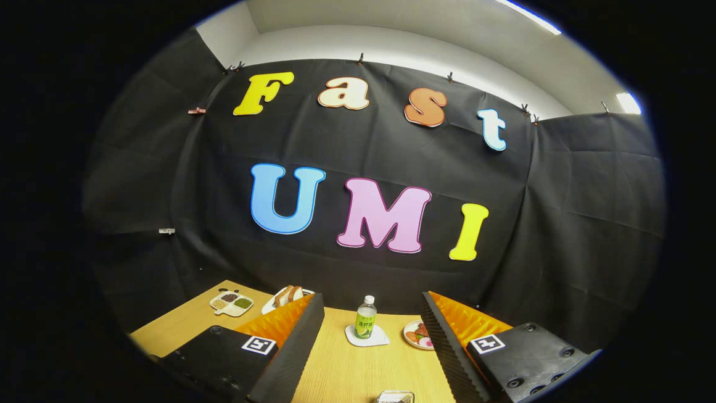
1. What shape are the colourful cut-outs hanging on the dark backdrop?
Letters of the alphabet
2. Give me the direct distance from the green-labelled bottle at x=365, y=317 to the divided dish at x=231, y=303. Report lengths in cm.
53.9 cm
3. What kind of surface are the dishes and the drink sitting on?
They are on a light wood-coloured table.
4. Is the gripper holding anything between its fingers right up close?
No, it looks empty.
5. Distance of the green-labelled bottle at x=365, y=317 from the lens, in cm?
51.7 cm
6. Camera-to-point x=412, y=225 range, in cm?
75.7 cm
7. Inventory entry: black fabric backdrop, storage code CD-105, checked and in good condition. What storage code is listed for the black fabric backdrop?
CD-105
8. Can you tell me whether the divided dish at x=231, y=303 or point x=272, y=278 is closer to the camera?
The divided dish at x=231, y=303
